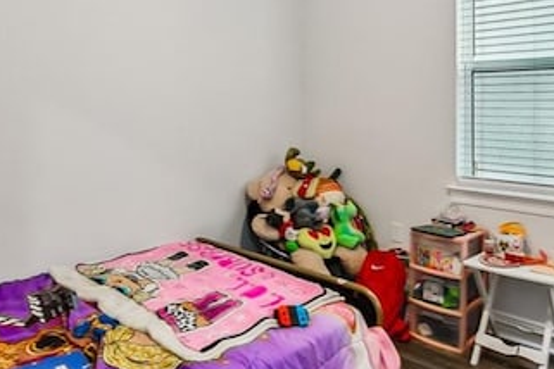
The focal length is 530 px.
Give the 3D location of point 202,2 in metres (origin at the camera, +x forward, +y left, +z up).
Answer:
(3.37, 0.48, 1.19)

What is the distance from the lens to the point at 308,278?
9.08 ft

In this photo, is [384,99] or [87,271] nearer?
[87,271]

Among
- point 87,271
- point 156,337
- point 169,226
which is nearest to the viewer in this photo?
point 156,337

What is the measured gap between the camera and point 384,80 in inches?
140

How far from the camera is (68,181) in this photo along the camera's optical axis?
291 cm

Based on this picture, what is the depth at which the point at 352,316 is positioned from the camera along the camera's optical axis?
2402 millimetres

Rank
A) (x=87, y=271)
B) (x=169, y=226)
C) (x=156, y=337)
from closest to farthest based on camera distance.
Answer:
(x=156, y=337)
(x=87, y=271)
(x=169, y=226)

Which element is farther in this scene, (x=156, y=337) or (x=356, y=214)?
(x=356, y=214)

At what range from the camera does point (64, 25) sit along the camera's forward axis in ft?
9.17

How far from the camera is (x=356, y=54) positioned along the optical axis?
12.1 ft

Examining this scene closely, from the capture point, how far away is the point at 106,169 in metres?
3.05

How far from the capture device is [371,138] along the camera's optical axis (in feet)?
12.1

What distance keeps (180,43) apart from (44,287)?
1576mm

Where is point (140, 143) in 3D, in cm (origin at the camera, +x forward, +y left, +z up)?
(319, 80, 25)

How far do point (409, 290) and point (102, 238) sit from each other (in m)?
1.81

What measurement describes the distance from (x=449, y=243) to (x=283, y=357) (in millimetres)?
1359

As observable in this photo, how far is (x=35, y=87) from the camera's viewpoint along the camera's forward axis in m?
2.74

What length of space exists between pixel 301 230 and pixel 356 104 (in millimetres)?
985

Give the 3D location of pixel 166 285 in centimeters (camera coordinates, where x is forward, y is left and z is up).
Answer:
(269, 53, -47)

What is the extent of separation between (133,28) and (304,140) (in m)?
1.61

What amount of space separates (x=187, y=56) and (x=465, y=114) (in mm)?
1776
